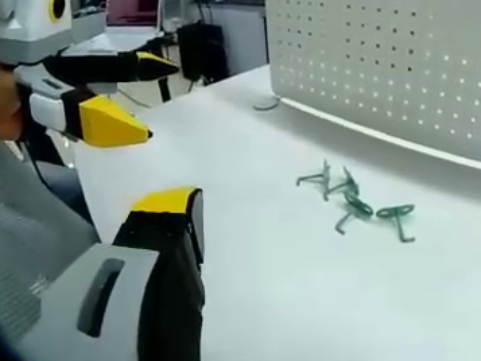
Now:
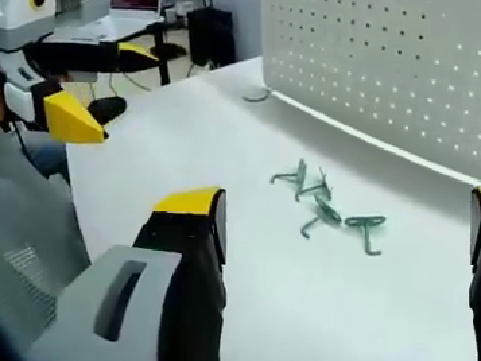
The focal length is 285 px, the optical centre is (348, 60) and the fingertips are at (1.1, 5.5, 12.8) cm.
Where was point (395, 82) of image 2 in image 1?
[407, 80]
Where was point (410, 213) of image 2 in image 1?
[437, 201]
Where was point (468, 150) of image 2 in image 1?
[480, 138]
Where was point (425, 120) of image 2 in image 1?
[438, 114]
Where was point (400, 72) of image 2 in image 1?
[411, 70]
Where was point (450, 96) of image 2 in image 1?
[460, 88]
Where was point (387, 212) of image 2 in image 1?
[415, 201]
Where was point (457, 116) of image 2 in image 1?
[468, 107]
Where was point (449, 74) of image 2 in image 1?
[457, 68]
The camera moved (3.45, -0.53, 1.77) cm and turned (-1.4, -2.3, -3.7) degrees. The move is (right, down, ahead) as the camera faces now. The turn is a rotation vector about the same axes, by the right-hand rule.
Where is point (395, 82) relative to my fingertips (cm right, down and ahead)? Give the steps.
Match in image 1: (407, 80)
Lens distortion: small
Corrected for the turn = (407, 80) rotated by (1.4, 2.3, 3.7) degrees = (418, 77)
Disparity in x = 418 − 395 = 23 px
Pixels from centre = 418 − 348 = 70 px
Depth = (focal length × move right − pixels from centre × move ahead) ÷ disparity = (285 × 3.45 − 70 × 1.77) ÷ 23 = (983.25 − 123.9) ÷ 23 = 859.35 ÷ 23 = 37.4 cm
Right of the camera ≈ 6.3 cm
Down from the camera ≈ 3.0 cm
Offset = (right, down, depth) − fingertips = (6.3, 3.0, 37.4) − (1.1, 5.5, 12.8) = (5.2, -2.5, 24.6) cm
Would closing now pinch that exact spot? no
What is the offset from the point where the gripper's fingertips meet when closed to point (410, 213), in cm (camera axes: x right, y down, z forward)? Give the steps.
Match in image 1: (437, 201)
Lens distortion: too large to triangulate
Depth by eye ≈ 29.1 cm
Right of the camera ≈ 7.2 cm
Down from the camera ≈ 17.8 cm
Offset = (right, down, depth) − fingertips = (7.2, 17.8, 29.1) − (1.1, 5.5, 12.8) = (6.1, 12.3, 16.3) cm
Would closing now pinch that exact spot? no
